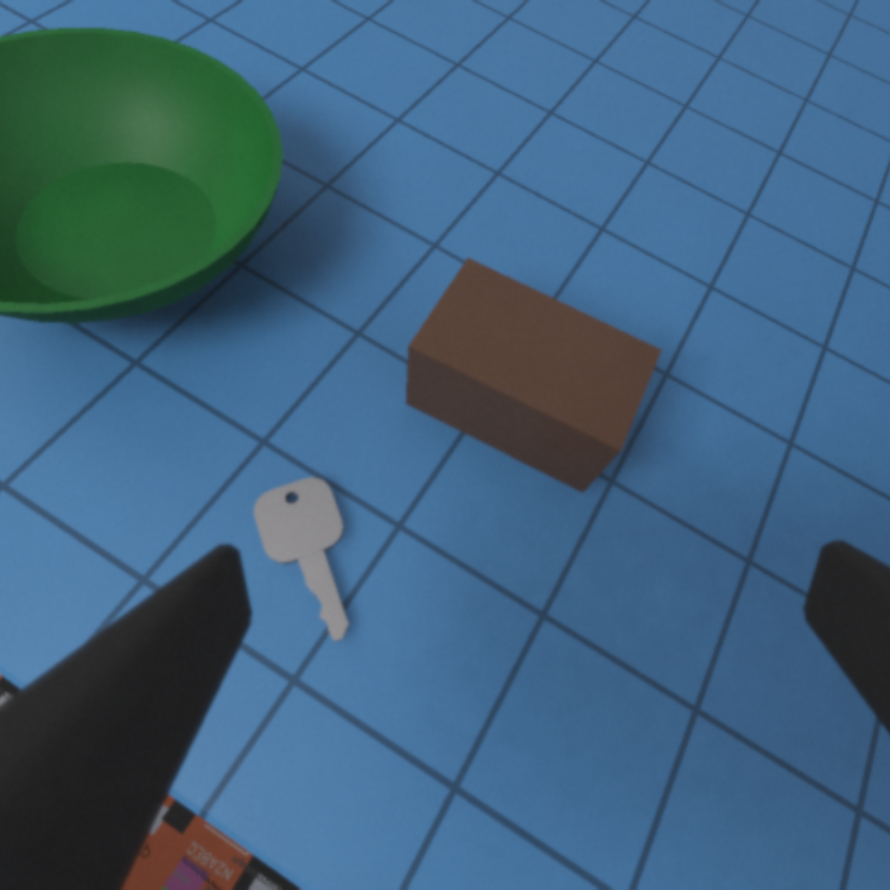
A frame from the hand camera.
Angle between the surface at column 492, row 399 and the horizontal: 89°
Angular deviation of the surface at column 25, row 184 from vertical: 56°
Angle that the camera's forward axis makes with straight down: 25°
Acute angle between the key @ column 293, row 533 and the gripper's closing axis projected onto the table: 67°
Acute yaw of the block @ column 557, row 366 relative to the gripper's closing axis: 26°
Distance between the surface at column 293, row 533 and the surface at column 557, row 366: 9 centimeters
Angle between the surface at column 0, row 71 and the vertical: 24°
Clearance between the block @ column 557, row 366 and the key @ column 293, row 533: 4 centimeters
